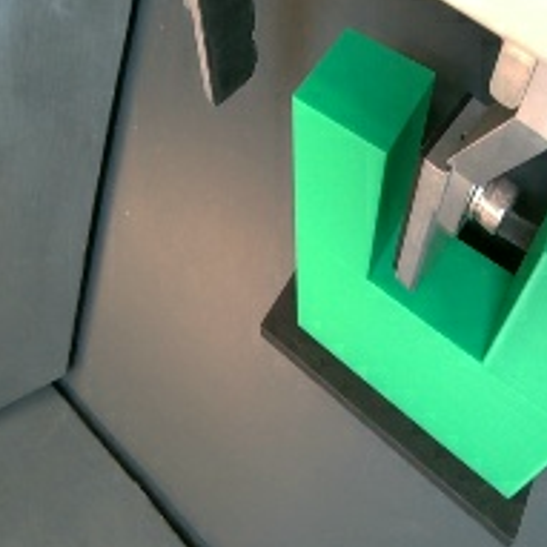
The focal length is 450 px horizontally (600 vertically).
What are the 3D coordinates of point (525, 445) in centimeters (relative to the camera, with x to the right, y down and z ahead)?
(8.2, 4.2, 14.4)

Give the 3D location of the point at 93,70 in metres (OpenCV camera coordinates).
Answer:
(-0.109, -0.092, 0.270)

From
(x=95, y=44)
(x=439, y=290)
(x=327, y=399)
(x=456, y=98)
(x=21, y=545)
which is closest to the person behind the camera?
(x=439, y=290)

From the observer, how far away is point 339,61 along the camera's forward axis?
0.129 metres

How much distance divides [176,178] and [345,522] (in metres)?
0.176

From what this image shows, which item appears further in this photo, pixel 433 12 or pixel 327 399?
pixel 327 399

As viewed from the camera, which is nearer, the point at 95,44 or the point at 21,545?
the point at 95,44

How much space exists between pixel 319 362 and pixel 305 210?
67 mm

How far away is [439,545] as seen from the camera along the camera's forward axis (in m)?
0.218

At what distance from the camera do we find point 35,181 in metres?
0.286

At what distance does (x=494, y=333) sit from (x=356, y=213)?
49mm

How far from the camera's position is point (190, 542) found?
0.306 m

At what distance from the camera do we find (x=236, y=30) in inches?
6.10

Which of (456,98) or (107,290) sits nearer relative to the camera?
(456,98)

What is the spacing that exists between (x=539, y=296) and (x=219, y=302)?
7.39 inches

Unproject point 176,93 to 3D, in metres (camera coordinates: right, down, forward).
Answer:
(-0.057, -0.080, 0.261)

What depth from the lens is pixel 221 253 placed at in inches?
10.27

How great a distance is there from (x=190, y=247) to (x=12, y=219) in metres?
0.120

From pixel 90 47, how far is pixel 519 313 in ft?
0.834

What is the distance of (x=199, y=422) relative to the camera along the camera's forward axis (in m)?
0.287

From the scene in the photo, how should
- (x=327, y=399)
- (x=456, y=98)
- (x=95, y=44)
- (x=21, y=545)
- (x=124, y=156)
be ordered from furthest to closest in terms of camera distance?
(x=21, y=545) > (x=124, y=156) > (x=95, y=44) > (x=327, y=399) > (x=456, y=98)

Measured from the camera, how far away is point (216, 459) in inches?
11.19

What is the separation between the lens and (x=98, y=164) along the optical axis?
0.950 ft
